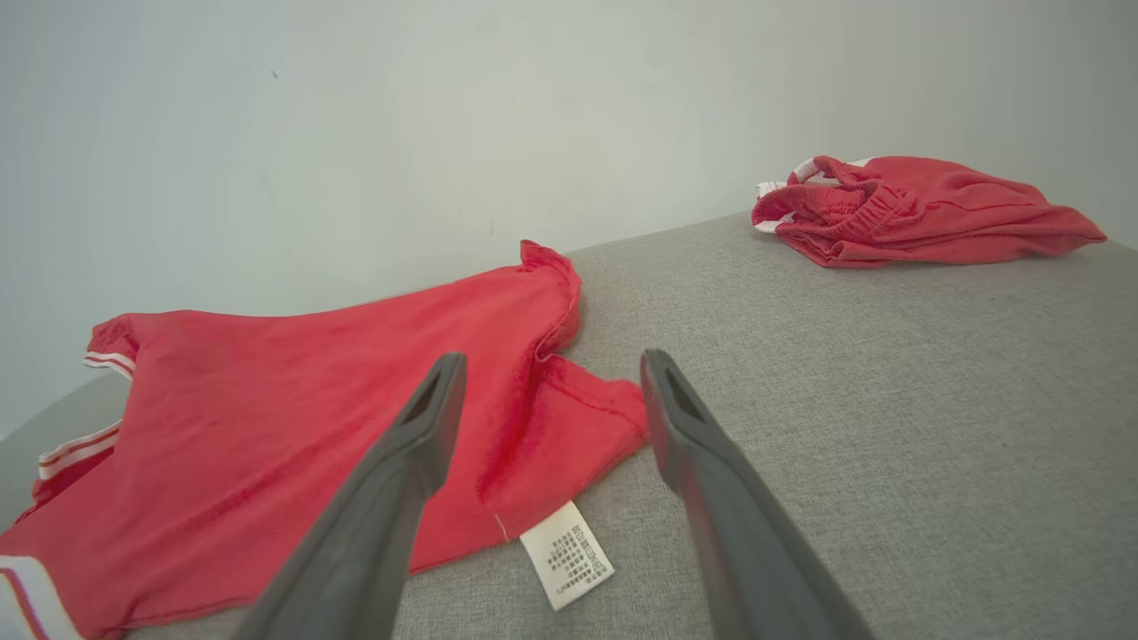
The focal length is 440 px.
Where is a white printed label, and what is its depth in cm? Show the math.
Location: (566, 556)
Edge pixels: (543, 522), (586, 592)
Span in the image = √((586 - 543)² + (592 - 522)²) = 82 px
Actual span ≈ 3.2 cm
Distance = focal length × actual span / span in the image = 440 × 3.2 / 82 = 17.2 cm
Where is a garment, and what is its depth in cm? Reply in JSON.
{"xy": [167, 521], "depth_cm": 21.1}
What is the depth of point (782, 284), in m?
0.28
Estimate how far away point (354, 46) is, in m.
0.48
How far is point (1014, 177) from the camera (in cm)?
54.5
